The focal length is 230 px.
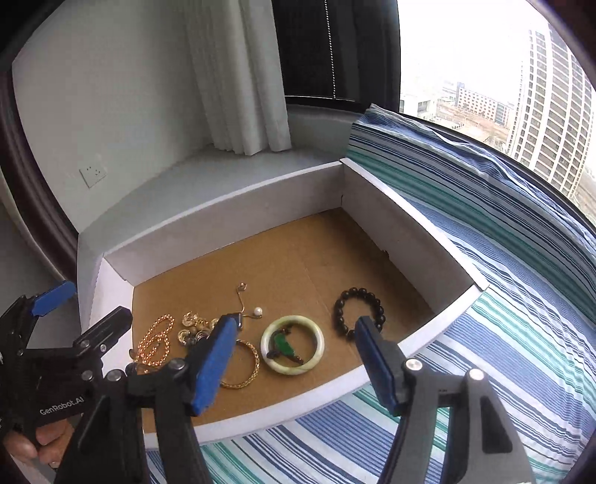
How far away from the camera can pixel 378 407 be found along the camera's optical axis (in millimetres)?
208

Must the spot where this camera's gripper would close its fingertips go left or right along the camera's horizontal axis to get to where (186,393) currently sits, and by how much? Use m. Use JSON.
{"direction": "left", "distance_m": 0.039}

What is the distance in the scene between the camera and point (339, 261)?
35.0 cm

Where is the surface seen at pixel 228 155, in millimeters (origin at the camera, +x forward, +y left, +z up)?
(693, 223, 339)

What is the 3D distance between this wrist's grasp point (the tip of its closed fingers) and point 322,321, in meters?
0.17

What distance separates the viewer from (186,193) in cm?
57.1

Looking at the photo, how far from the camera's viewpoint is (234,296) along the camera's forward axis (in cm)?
32.8

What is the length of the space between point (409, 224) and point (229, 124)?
2.039 ft

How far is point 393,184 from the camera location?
1.561ft

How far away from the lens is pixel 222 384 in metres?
0.24

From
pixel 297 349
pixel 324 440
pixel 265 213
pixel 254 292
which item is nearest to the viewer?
pixel 324 440

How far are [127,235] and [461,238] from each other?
77.0cm

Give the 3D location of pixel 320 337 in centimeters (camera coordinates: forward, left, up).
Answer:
(26.4, -3.2, -9.8)

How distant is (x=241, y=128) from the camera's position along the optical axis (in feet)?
1.98

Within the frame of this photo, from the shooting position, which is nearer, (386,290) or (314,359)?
(314,359)

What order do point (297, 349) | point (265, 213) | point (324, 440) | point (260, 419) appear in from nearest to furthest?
point (260, 419)
point (324, 440)
point (297, 349)
point (265, 213)

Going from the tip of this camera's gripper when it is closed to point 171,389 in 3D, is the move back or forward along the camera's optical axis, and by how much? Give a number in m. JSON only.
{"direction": "back", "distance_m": 0.068}

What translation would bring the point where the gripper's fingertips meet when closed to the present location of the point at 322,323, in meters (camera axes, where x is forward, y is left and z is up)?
(0.158, -0.034, -0.050)

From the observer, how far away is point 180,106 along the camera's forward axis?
0.63 metres

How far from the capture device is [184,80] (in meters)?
0.57

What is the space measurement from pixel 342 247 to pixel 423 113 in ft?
1.54

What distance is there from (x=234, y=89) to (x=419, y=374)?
28.12 inches

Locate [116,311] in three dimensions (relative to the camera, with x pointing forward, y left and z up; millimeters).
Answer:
(120, 124, -38)

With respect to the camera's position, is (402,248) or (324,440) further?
(402,248)

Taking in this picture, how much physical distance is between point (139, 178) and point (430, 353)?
95.9 centimetres

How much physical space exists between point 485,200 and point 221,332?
500mm

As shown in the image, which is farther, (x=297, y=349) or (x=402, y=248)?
(x=402, y=248)
